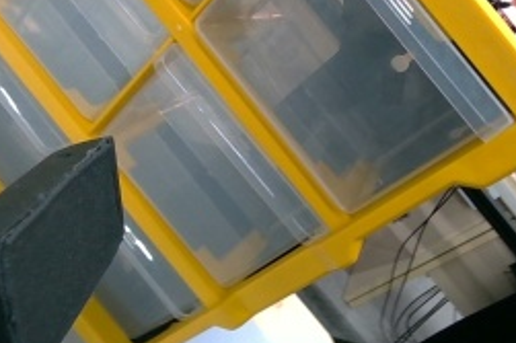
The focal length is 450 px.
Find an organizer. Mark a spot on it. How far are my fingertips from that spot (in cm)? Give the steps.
Where the fingertips would meet: pixel (317, 153), depth ≈ 11.2 cm
Organizer: pixel (220, 194), depth ≈ 23.5 cm
Forward = object depth - fingertip depth = 23.5 - 11.2 = 12.3 cm
Right of the fingertips ≈ -4.1 cm
Down from the fingertips ≈ 2.9 cm
Straight-line distance = √(forward² + right² + down²) = √(12.3² + (-4.1)² + 2.9²) = 13.3 cm
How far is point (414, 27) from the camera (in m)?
0.17
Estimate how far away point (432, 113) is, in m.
0.18
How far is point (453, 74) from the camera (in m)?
0.17
